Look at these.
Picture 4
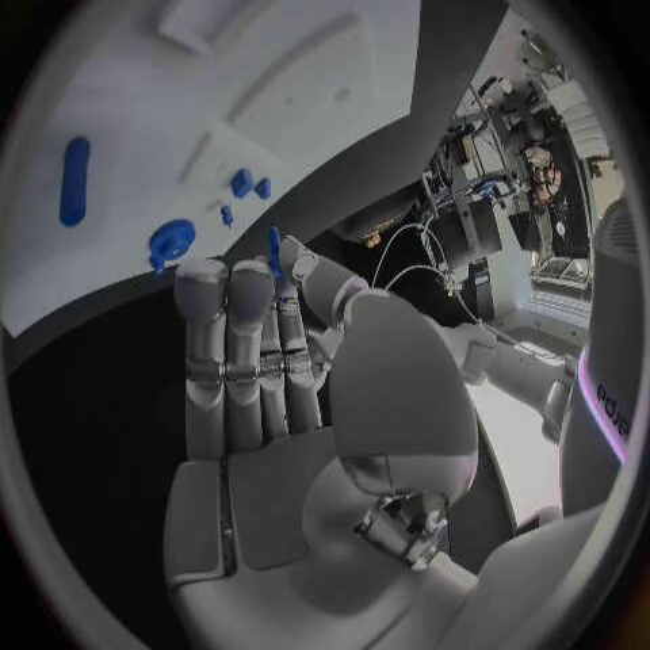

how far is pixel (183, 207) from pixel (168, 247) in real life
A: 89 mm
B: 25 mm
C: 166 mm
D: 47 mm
D
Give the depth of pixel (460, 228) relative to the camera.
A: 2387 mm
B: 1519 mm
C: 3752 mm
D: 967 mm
D
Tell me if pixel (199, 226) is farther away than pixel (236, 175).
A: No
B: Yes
B
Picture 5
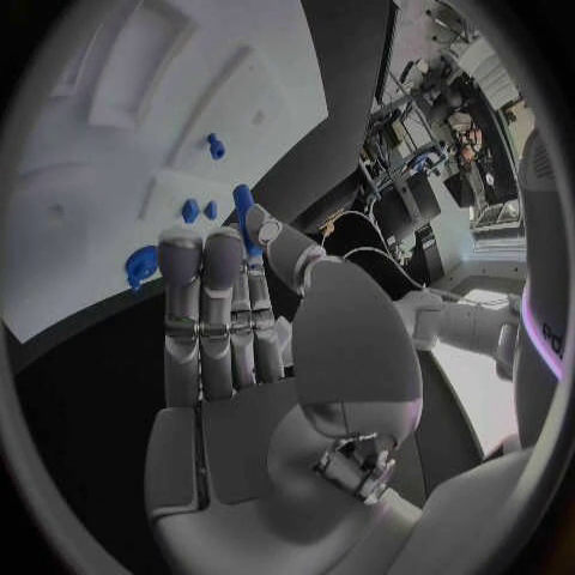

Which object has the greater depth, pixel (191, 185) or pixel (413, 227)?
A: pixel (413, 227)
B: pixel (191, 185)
A
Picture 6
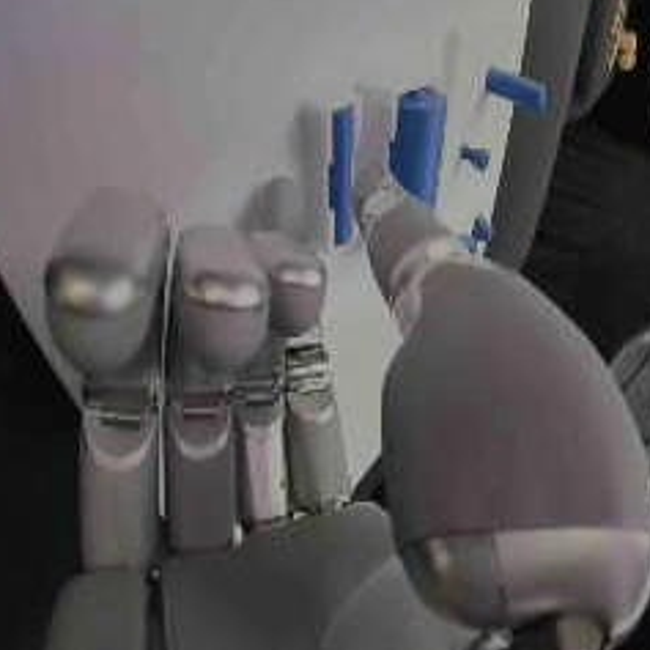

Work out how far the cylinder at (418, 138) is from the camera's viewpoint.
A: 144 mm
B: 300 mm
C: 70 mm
A
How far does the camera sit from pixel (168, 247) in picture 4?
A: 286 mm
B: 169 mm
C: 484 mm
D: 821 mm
B
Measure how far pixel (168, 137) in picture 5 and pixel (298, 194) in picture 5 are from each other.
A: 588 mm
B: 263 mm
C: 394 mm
C
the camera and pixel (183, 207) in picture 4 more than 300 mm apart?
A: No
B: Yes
A
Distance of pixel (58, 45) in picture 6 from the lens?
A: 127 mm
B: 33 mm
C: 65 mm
C
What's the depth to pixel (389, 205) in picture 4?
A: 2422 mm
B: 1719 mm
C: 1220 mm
C
